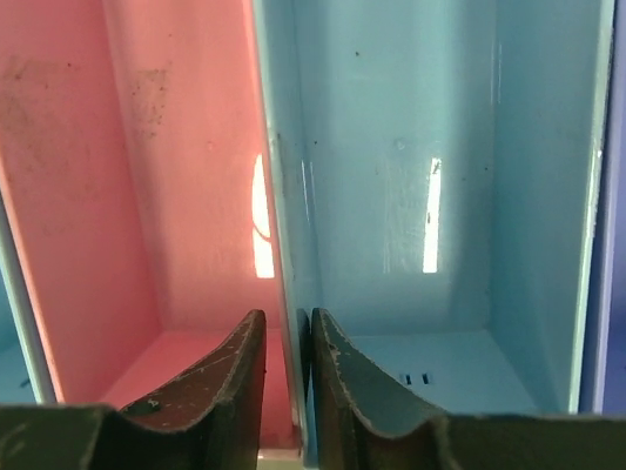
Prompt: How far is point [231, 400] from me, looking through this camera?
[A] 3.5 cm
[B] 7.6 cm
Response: B

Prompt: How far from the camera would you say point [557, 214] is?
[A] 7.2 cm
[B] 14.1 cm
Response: B

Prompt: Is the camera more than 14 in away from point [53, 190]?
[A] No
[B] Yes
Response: A

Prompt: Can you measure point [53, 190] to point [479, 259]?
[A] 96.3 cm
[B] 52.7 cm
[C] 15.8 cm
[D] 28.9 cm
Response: C

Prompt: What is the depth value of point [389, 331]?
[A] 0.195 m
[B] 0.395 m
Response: A

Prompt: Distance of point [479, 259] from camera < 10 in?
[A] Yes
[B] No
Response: A

